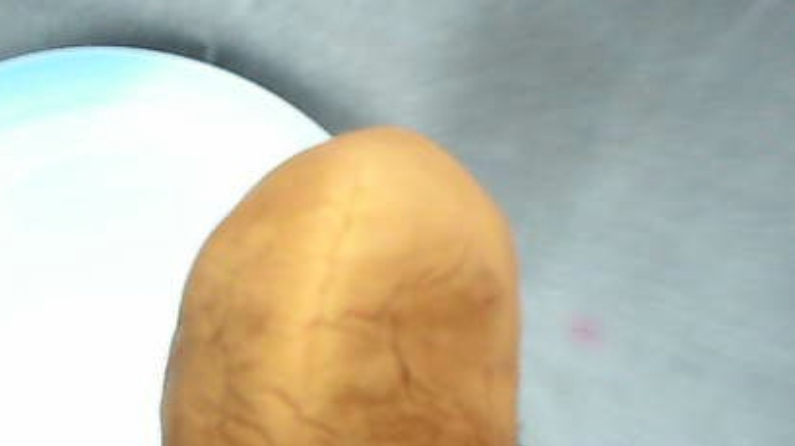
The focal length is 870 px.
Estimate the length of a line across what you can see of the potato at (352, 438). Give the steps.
Physical size ≈ 4.6 cm
Edges: (163, 437), (516, 440)
Size in the image = √((516 - 163)² + (440 - 437)²) = 353 px
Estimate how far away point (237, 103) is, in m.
0.272
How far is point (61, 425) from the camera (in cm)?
29.1
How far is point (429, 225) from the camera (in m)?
0.107
